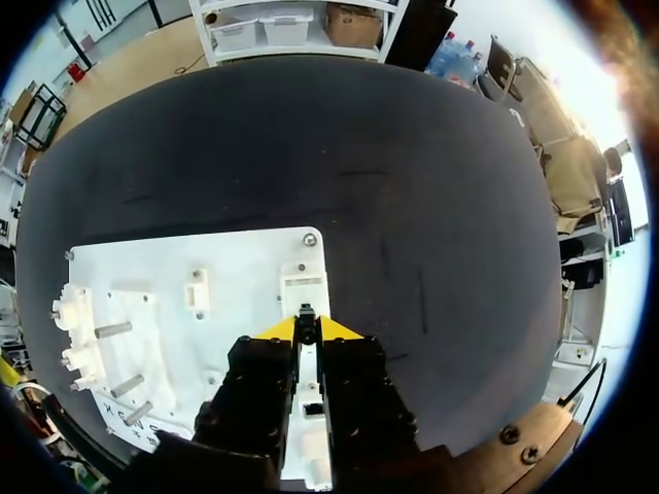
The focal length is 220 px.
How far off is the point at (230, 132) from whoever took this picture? around 0.169 m
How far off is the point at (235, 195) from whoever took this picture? around 0.160 m
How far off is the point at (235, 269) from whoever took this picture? around 0.147 m
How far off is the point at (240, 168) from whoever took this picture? around 0.164 m
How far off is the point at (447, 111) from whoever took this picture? around 0.203 m
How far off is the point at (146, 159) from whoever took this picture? around 0.157 m
